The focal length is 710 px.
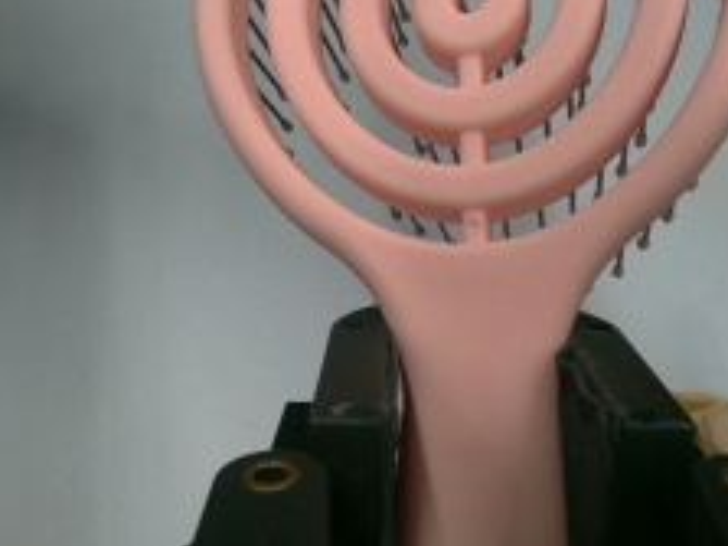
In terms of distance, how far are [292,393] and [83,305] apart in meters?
0.090

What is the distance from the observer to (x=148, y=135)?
0.330 m

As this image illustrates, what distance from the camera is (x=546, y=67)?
0.262 ft

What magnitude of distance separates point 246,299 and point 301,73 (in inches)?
8.80

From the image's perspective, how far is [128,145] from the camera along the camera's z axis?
32.6 cm

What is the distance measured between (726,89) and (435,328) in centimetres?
4.0

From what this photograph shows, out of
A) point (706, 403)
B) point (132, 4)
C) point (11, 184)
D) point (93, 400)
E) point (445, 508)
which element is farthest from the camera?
point (132, 4)

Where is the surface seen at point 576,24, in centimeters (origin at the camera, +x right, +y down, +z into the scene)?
(2.4, -2.8, 8.0)

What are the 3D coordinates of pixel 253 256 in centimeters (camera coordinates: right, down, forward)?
(-4.8, -0.7, 31.1)

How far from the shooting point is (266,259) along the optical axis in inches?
12.28

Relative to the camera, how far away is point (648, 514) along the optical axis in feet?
0.208

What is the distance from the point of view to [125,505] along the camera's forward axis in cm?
25.6

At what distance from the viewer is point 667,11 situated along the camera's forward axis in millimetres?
77

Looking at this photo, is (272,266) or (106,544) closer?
(106,544)

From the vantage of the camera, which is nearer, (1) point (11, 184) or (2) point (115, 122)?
(1) point (11, 184)

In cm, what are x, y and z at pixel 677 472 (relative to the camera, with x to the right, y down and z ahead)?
(2.9, 1.8, 6.3)

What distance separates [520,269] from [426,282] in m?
0.010

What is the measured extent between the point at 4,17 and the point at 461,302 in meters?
0.345

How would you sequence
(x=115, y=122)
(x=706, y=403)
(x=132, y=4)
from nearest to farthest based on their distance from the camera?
1. (x=706, y=403)
2. (x=115, y=122)
3. (x=132, y=4)

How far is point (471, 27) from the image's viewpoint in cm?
8.5

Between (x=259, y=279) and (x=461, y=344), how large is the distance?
0.780 feet

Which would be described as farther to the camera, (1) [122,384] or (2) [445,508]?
(1) [122,384]

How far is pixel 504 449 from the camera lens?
7.2 centimetres
